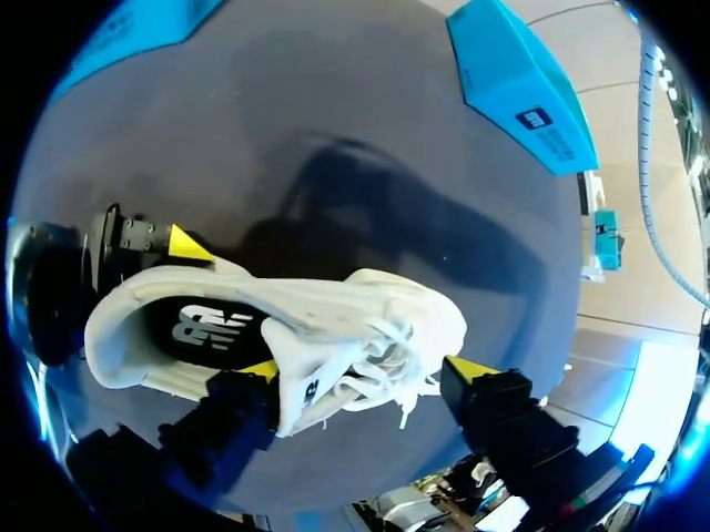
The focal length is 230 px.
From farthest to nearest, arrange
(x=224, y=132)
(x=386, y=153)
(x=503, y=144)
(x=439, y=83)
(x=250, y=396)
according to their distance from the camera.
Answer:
(x=503, y=144) → (x=439, y=83) → (x=386, y=153) → (x=224, y=132) → (x=250, y=396)

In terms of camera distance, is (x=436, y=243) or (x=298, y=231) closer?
(x=298, y=231)

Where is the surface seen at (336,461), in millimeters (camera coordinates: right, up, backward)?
(-43, -239, -222)

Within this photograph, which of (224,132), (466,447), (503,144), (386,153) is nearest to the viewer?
(224,132)

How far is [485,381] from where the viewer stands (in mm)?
79

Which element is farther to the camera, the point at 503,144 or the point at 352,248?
the point at 503,144

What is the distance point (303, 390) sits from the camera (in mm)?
86

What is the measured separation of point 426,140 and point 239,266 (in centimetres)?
24.1

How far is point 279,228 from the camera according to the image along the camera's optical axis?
7.20 inches

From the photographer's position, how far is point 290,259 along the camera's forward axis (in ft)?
0.621

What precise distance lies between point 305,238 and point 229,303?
0.085m

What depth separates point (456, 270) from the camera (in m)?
0.271

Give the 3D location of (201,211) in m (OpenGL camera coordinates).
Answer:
(-0.140, 0.051, -0.151)

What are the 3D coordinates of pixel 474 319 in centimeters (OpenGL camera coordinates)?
(14.2, -6.4, -29.4)

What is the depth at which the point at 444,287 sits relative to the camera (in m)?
0.264

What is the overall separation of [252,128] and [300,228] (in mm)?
108

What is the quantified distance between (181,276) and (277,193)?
11.3cm

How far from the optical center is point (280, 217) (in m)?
0.182

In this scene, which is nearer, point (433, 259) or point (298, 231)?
point (298, 231)

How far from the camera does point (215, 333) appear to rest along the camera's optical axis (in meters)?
0.133

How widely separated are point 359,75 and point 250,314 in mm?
269

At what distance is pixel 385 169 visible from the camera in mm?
220

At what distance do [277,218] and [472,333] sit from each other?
27.7 centimetres
